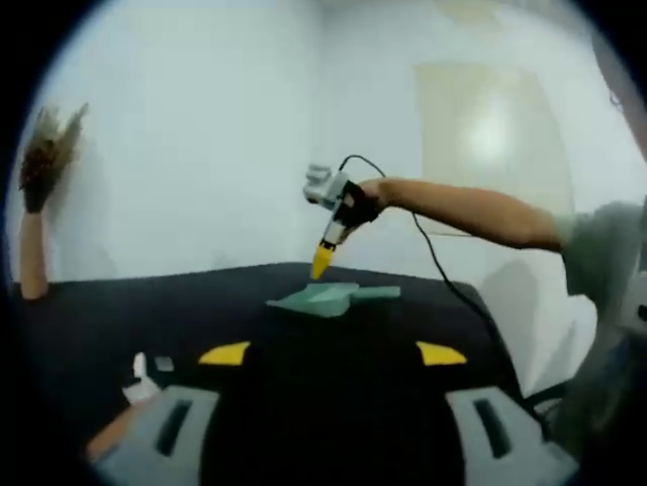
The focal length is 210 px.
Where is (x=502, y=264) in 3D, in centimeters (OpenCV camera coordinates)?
(56.5, 6.3, 54.2)

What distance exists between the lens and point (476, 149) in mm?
568

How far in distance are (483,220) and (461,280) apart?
461mm

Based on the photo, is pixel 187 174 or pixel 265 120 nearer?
pixel 187 174

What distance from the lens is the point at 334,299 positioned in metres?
0.307

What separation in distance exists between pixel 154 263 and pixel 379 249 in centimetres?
71.8

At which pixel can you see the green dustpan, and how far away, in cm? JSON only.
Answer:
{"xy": [332, 296], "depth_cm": 32.4}

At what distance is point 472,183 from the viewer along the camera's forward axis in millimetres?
588

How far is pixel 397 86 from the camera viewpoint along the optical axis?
2.224 feet

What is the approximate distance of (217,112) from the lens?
0.491 m

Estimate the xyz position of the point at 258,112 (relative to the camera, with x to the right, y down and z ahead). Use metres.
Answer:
(-0.272, -0.481, 0.629)

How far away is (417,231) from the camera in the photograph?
0.693m

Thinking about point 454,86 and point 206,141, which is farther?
point 454,86

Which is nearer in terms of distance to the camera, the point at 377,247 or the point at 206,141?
the point at 206,141

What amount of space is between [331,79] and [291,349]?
3.647 ft

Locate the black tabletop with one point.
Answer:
(121, 314)

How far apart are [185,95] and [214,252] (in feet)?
1.600

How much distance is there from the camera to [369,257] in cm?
77.4

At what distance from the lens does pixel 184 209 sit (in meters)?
0.464
